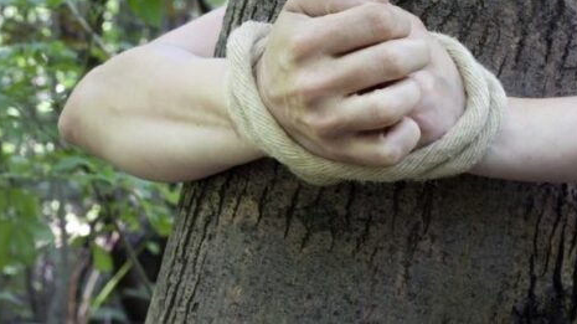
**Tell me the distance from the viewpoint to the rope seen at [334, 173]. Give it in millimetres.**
About 960mm.

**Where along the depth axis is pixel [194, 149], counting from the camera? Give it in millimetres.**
About 1033mm.

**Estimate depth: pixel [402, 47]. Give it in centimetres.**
About 92.6cm.

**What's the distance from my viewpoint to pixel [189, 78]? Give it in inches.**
About 41.2in.

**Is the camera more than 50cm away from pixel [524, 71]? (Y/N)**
Y.

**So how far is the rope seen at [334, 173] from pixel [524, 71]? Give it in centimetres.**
About 16.0cm.

